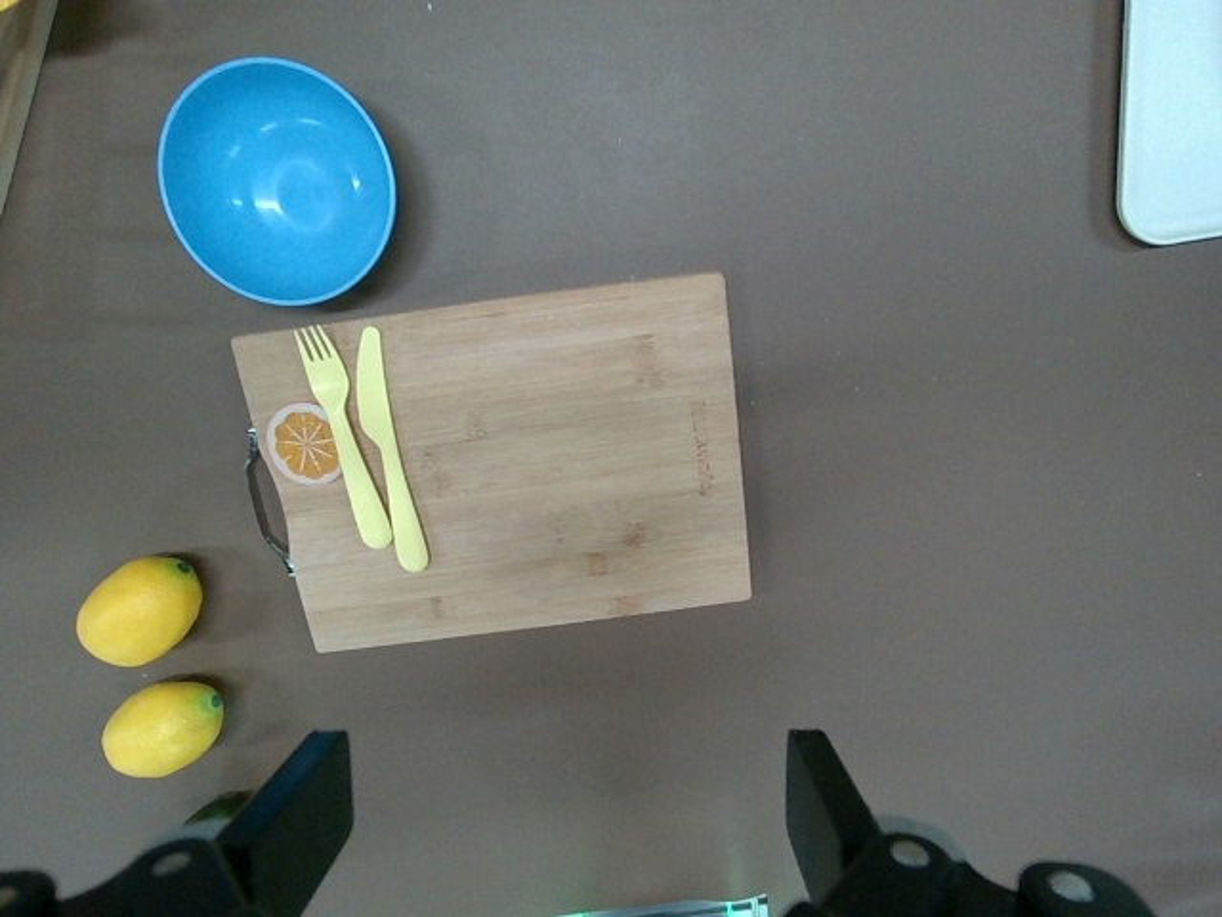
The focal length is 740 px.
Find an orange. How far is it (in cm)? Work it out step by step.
Pixel: (302, 453)
Opposite edges: (302, 404), (302, 482)
Size in pixels = 482 − 404 = 78 px
True size ≈ 5.5 cm
Distance from the camera = focal length × true size / size in pixels = 740 × 5.5 / 78 = 52.2 cm
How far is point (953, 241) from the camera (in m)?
0.49
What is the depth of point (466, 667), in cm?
57.2
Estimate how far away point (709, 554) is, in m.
0.54
